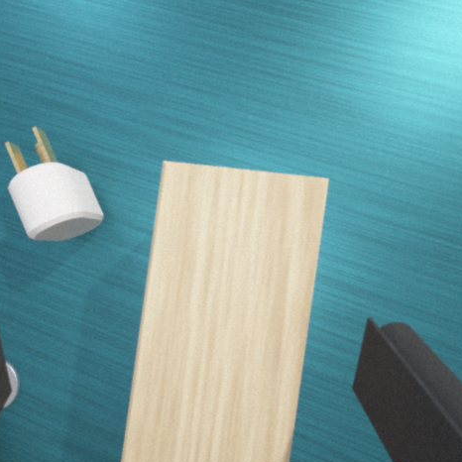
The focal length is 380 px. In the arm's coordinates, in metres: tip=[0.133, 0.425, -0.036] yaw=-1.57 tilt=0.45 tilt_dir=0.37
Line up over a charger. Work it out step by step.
Charger: pixel (52, 195)
Going straight down, the gripper lands at: (188, 345)
Error right in the picture ≈ -0.053 m
Error up in the picture ≈ 0.044 m
Picture right, in the arm's axes = (cos(yaw), sin(yaw)) = (cos(-1.57), sin(-1.57)) = (0.001, -1.000)
Picture up, in the arm's axes = (-sin(yaw), cos(yaw)) = (1.000, 0.001)
Move = error right · picture right + error up · picture up = -0.053 · (0.001, -1.000) + 0.044 · (1.000, 0.001) = (0.044, 0.053) m
Goal = tip + move = (0.133, 0.425) + (0.044, 0.053) = (0.177, 0.478) m
Length of the move = √(0.044² + 0.053²) = 0.069 m
Lined up before the move (within 0.02 m)? 0.069 ≥ 0.02, so no
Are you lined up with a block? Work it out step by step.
Block: pixel (223, 322)
Going straight down, the gripper lands at: (188, 345)
Error right in the picture ≈ 0.009 m
Error up in the picture ≈ 0.006 m
Picture right, in the arm's axes = (cos(yaw), sin(yaw)) = (cos(-1.57), sin(-1.57)) = (0.001, -1.000)
Picture up, in the arm's axes = (-sin(yaw), cos(yaw)) = (1.000, 0.001)
Move = error right · picture right + error up · picture up = 0.009 · (0.001, -1.000) + 0.006 · (1.000, 0.001) = (0.006, -0.009) m
Goal = tip + move = (0.133, 0.425) + (0.006, -0.009) = (0.139, 0.416) m
Length of the move = √(0.006² + (-0.009)²) = 0.011 m
Lined up (within 0.02 m)? 0.011 < 0.02, so yes
